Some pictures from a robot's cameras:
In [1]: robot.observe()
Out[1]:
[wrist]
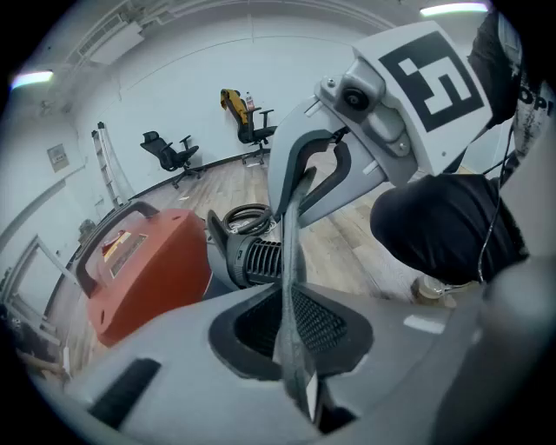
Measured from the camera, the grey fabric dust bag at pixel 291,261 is 12.0 centimeters away.
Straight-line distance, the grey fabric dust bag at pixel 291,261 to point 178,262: 10.8 centimeters.
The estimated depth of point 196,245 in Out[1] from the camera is 12.9 centimeters.
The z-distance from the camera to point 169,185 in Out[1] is 218.1 centimeters.
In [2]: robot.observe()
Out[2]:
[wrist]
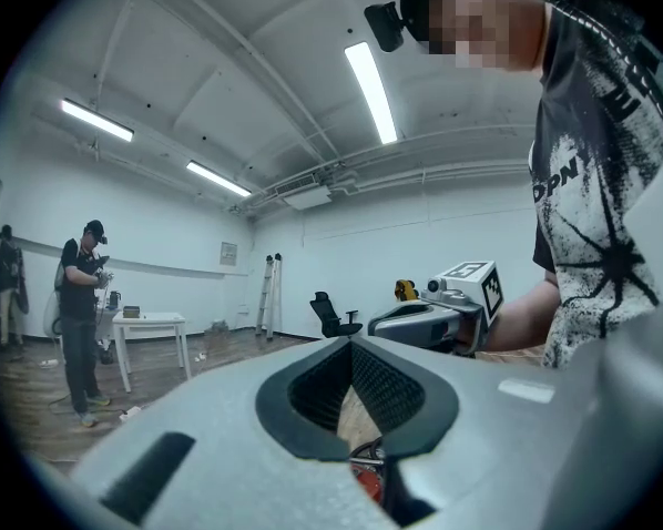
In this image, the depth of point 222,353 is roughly 279.3 centimeters.
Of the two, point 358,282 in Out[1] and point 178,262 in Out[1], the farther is point 358,282 in Out[1].
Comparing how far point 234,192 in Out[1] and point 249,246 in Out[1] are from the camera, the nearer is point 249,246 in Out[1].
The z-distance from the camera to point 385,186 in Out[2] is 288.3 centimeters.
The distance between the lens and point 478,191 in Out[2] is 211.8 centimeters.
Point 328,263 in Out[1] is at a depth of 52.4 centimeters.
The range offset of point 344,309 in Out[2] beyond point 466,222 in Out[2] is 101.7 centimeters.
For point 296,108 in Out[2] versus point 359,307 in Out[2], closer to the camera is point 296,108 in Out[2].
